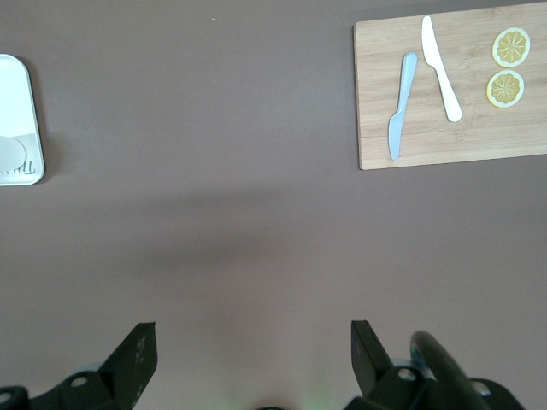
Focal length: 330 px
1. What's the depth of point (172, 144) in this frame, in m?
Roughly 0.581 m.
2. Could you tell me how far apart point (355, 114) and point (332, 160) really are, in m?
That's roughly 0.086 m.
3. Which is the far one, point (283, 382) or point (261, 16)?
The more distant is point (283, 382).
4. What's the spatial distance between point (261, 16) and point (172, 144), in m?
approx 0.261 m
5. Tell me the distance from the viewpoint to point (355, 114). (Unit: m)
Roughly 0.565 m from the viewpoint.
